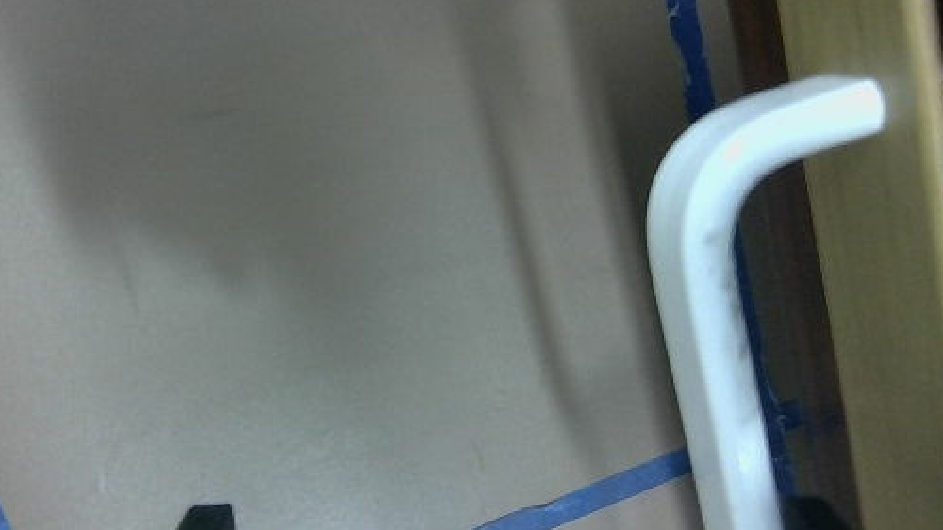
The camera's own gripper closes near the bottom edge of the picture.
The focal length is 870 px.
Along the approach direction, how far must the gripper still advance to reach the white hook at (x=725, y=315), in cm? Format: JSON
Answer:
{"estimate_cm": 1.1}
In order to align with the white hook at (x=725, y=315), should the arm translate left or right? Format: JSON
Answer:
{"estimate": "right"}
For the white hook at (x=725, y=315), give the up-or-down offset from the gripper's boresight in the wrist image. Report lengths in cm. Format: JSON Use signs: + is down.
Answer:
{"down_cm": -3.5}
